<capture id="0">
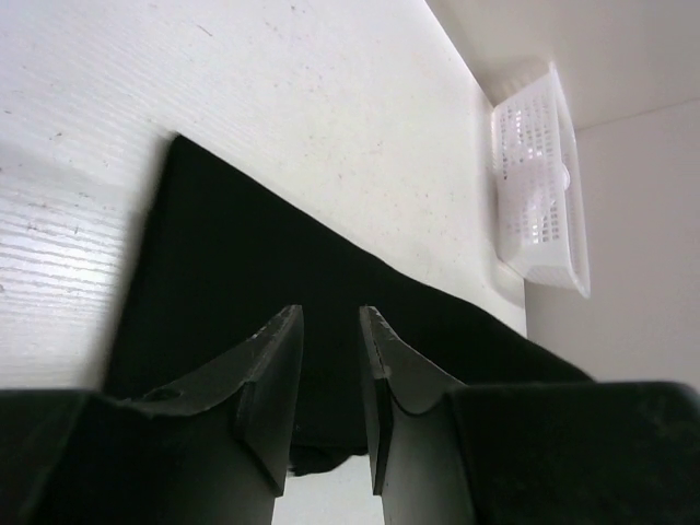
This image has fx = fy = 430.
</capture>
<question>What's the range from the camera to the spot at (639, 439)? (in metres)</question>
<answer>0.031 m</answer>
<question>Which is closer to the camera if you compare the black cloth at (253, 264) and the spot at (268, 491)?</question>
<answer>the spot at (268, 491)</answer>
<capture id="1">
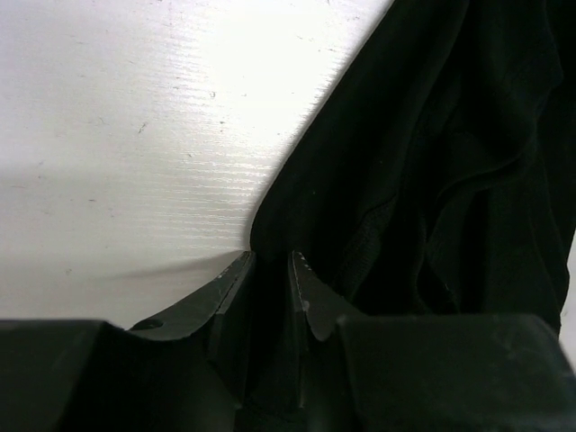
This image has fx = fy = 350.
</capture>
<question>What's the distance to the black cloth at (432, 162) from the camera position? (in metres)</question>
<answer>0.167 m</answer>
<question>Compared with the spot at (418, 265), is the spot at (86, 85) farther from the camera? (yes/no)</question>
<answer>no</answer>
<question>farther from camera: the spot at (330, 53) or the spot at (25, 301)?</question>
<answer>the spot at (330, 53)</answer>
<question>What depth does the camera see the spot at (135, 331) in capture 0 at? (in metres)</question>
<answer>0.196 m</answer>
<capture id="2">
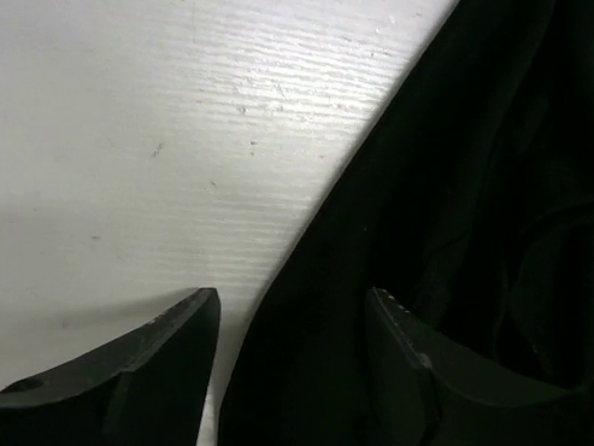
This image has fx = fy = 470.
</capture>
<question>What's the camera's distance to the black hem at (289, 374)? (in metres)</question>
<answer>0.162 m</answer>
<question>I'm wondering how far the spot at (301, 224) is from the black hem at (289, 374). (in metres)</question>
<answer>0.052 m</answer>
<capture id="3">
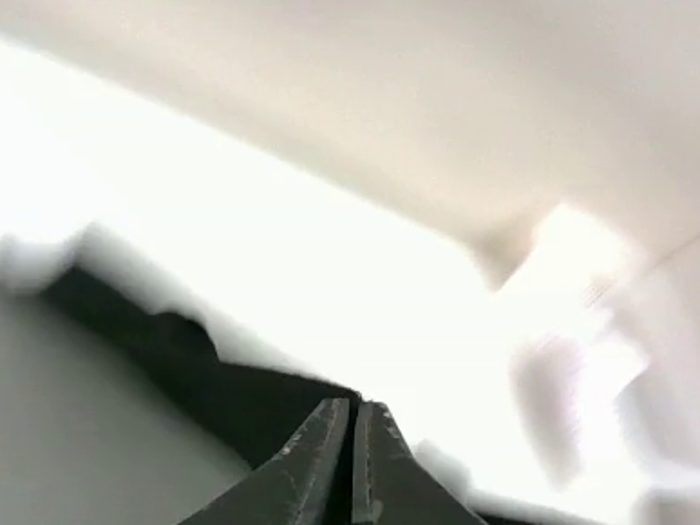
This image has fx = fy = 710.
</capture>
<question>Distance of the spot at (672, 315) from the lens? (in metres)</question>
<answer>0.951 m</answer>
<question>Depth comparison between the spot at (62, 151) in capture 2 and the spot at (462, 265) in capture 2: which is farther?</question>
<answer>the spot at (462, 265) in capture 2</answer>
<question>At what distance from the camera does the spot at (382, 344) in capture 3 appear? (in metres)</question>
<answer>0.780 m</answer>
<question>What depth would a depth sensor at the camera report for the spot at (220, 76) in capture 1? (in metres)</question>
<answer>0.134 m</answer>
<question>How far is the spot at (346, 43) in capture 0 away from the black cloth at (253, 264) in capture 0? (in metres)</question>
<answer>0.235 m</answer>
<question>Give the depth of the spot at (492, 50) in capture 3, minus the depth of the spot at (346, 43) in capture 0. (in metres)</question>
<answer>0.297 m</answer>
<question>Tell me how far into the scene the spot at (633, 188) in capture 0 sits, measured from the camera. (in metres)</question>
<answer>0.766 m</answer>
